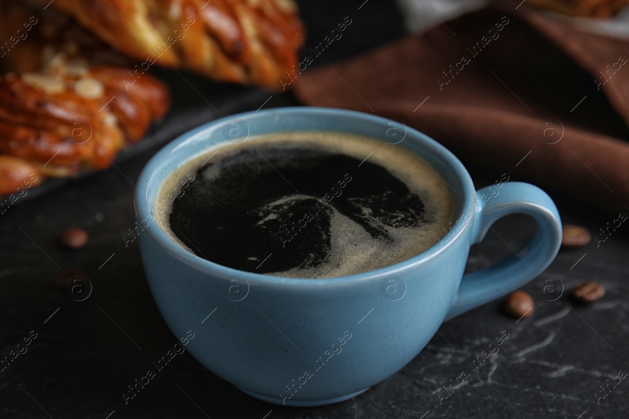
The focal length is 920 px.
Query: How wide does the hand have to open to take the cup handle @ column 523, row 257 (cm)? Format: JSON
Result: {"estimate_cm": 2.5}
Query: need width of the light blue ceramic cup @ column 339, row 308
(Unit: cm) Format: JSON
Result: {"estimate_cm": 10.6}
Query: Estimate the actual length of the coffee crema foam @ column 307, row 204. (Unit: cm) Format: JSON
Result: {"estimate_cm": 8.5}
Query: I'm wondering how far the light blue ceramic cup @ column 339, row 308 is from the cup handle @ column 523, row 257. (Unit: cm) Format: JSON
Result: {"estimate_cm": 6.4}
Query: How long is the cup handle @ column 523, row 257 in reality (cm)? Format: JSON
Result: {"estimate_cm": 4.4}
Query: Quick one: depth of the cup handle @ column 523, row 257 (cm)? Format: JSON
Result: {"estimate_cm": 26.2}
